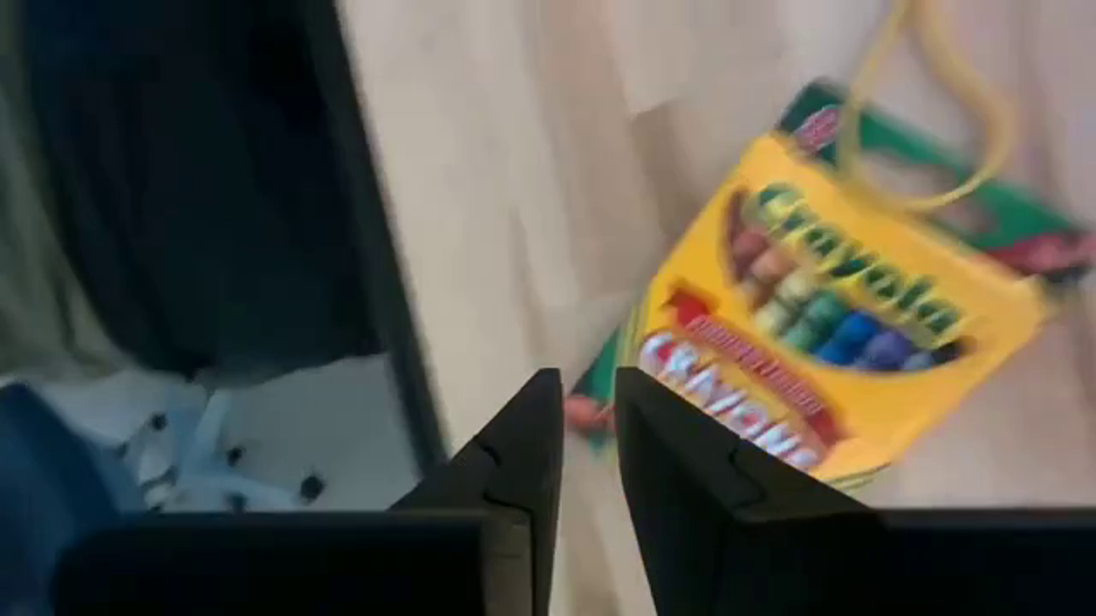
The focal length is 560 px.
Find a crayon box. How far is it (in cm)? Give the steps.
Pixel: (831, 313)
Opposite edges: (690, 226), (944, 415)
Span in the image = sqrt((944 - 690)^2 + (415 - 226)^2) = 317 px
Real span ≈ 8.4 cm
Depth = focal length * real span / span in the image = 560 * 8.4 / 317 = 14.8 cm
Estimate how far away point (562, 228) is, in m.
0.201
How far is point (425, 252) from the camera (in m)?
0.235
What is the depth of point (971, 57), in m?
0.137
